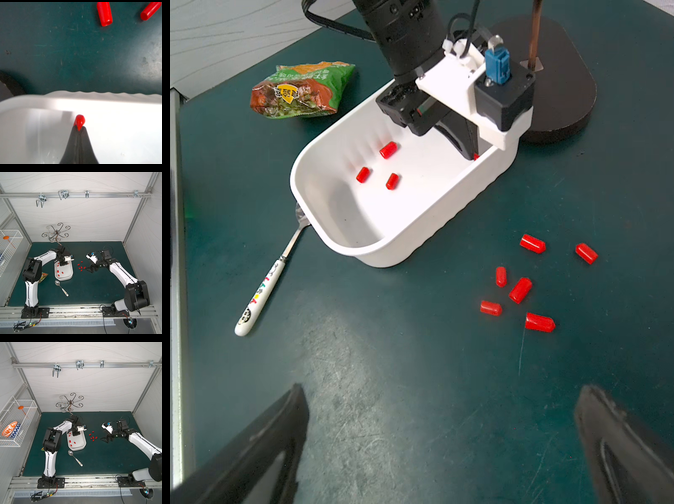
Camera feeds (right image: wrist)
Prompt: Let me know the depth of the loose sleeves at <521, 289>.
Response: around 10.5 inches

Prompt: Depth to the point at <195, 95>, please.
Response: around 23.5 inches

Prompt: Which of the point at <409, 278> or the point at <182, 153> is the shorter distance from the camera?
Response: the point at <409, 278>

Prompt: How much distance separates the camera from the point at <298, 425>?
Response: around 3.7 inches

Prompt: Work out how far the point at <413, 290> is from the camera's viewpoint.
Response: around 11.8 inches

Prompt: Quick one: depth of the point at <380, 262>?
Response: around 11.6 inches

